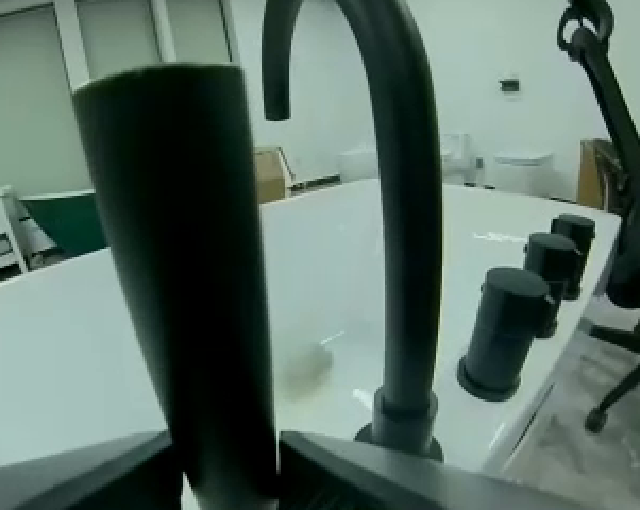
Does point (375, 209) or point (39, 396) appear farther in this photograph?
point (375, 209)

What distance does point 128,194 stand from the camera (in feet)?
0.174

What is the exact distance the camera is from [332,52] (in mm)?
3995

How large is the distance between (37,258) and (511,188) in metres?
4.132

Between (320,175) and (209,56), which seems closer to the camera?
(209,56)

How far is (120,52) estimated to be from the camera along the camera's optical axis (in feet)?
8.169

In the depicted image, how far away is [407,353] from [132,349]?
2.399 ft

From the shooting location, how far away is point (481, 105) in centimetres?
301.4

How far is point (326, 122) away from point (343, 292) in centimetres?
369.2

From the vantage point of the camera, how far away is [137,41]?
256.9 centimetres

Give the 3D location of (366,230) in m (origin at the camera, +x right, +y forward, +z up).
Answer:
(0.148, 1.042, 0.077)

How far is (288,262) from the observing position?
891mm

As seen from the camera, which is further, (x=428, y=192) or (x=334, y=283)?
(x=334, y=283)

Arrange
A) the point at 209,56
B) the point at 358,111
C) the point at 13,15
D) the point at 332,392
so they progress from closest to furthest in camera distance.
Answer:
the point at 332,392 → the point at 13,15 → the point at 209,56 → the point at 358,111

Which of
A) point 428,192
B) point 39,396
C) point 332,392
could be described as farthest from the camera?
point 332,392

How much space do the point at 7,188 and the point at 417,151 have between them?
10.708 feet

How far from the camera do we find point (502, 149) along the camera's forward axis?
9.880 feet

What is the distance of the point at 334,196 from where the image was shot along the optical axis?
0.971 m

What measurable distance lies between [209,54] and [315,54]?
141.0 centimetres

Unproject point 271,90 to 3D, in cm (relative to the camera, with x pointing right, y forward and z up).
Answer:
(-3.5, 24.8, 13.6)

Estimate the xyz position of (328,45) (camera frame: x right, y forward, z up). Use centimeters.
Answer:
(23.3, 393.6, 275.0)

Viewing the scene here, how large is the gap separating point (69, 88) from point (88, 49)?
44.0 centimetres

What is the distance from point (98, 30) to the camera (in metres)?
2.291
